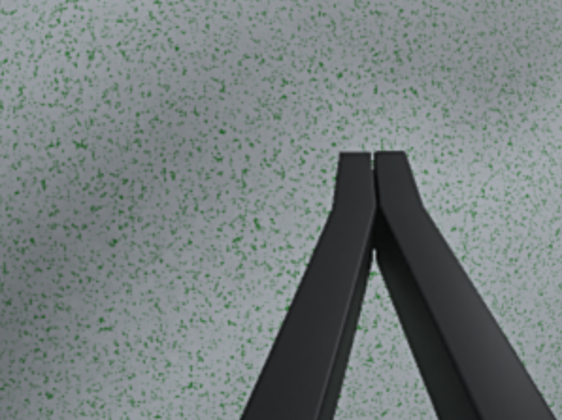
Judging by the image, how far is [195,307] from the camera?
0.185 m

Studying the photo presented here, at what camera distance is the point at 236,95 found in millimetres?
186

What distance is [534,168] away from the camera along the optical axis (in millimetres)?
216

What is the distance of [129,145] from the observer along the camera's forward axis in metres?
0.179

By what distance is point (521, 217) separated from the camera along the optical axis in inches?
8.43

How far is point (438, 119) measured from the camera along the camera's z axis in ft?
0.670

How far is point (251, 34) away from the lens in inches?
7.36

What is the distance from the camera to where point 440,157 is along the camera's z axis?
205mm

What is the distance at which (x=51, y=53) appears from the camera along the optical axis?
17.1 centimetres
